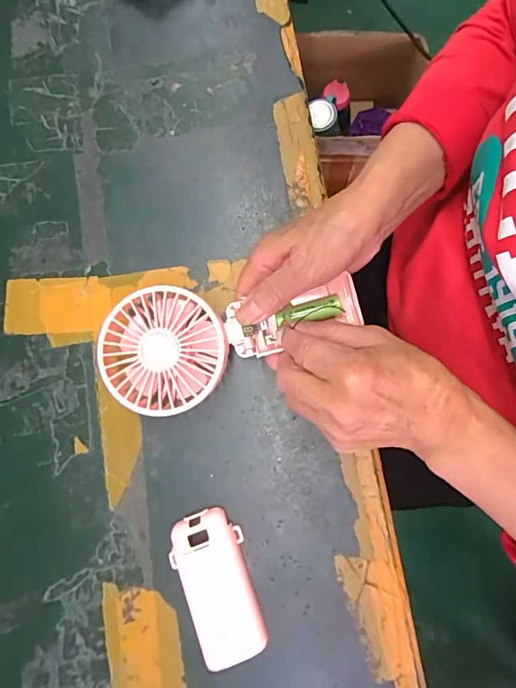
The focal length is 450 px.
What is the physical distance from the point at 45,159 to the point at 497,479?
0.415 meters

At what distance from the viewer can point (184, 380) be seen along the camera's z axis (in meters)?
0.320

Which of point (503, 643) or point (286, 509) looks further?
point (503, 643)

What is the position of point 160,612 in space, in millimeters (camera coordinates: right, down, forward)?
(-66, 179, 352)

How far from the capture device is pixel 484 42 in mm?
287

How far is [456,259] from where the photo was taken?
0.345 metres

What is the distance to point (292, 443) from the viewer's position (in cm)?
35.2

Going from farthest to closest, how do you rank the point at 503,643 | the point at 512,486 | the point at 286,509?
1. the point at 503,643
2. the point at 286,509
3. the point at 512,486

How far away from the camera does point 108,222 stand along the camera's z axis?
0.370m

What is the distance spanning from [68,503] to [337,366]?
23.3cm

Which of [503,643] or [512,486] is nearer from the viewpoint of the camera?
[512,486]

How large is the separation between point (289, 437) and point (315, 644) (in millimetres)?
134

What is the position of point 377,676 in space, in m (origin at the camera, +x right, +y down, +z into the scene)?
(0.082, 0.214, 0.337)

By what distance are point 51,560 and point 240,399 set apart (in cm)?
17.5

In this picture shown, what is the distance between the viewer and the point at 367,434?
11.06 inches

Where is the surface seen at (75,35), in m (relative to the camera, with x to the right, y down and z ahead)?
(-0.166, -0.287, 0.380)

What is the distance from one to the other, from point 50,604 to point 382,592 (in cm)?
23.4

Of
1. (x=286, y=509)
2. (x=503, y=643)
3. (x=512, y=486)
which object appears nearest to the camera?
(x=512, y=486)

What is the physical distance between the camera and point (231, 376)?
358 millimetres

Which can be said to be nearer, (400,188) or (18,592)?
(400,188)

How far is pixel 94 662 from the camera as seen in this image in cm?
35.4

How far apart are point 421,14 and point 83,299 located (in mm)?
1303

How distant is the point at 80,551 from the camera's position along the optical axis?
0.360 m
